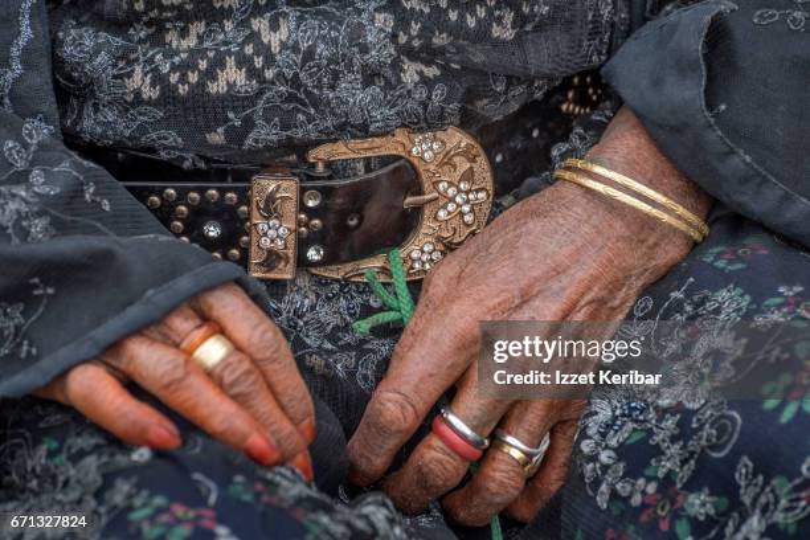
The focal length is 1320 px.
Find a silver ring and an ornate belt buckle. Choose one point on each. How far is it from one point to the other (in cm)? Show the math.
Silver ring: at (522, 445), depth: about 49.5 cm
Ornate belt buckle: at (434, 201), depth: about 53.7 cm
Gap in the image plane: about 9.9 cm
Depth gap = 53.7 - 49.5 = 4.2 cm
Straight-line distance = sqrt(gap in the image plane^2 + depth gap^2) = sqrt(9.9^2 + 4.2^2) = 10.8 cm
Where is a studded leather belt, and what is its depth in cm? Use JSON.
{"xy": [324, 207], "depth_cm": 52.0}
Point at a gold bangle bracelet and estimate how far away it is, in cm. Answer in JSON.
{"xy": [629, 201], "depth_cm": 51.6}
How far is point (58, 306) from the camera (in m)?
0.441
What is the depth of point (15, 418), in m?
0.442
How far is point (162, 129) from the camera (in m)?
0.511
